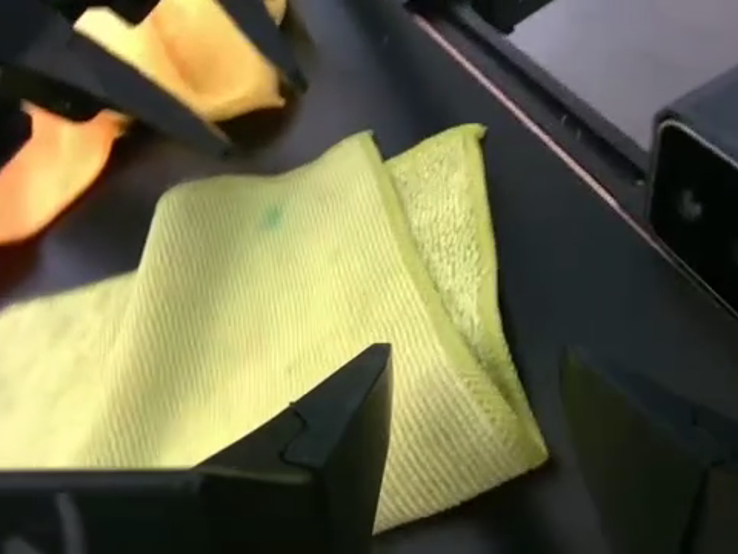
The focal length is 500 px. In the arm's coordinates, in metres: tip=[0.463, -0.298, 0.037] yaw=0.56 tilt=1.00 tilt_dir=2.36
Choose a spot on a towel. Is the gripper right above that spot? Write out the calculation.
Towel: pixel (314, 262)
Spot straight below the gripper: (504, 407)
Offset right in the image: about -0.067 m
Offset up in the image: about 0.066 m
Image right, in the arm's axes = (cos(yaw), sin(yaw)) = (cos(0.56), sin(0.56)) = (0.847, 0.531)
Image up, in the arm's axes = (-sin(yaw), cos(yaw)) = (-0.531, 0.847)
Move = offset right * image right + offset up * image up = -0.067 * (0.847, 0.531) + 0.066 * (-0.531, 0.847) = (-0.092, 0.020) m
Target = tip + move = (0.463, -0.298) + (-0.092, 0.020) = (0.371, -0.278) m
Distance to move = sqrt((-0.092)^2 + 0.020^2) = 0.094 m
Lined up (within 0.02 m)? 0.094 >= 0.02, so no
